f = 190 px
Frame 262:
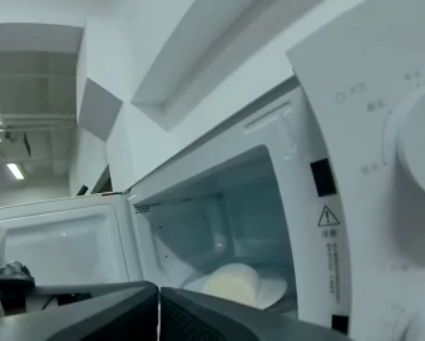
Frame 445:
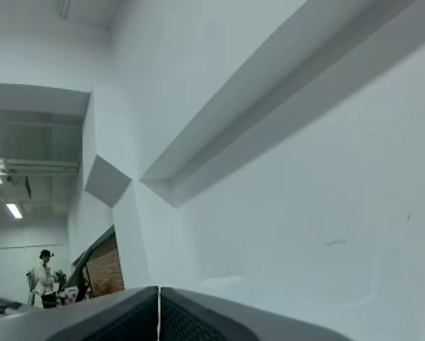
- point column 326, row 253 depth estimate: 16.9 in
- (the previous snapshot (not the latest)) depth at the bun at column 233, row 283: 9.2 in
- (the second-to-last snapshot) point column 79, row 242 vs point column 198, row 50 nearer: point column 79, row 242
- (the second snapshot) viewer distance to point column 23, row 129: 74.3 in
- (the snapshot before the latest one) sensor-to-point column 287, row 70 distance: 18.4 in
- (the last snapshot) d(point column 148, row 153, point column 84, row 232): 87.9 in
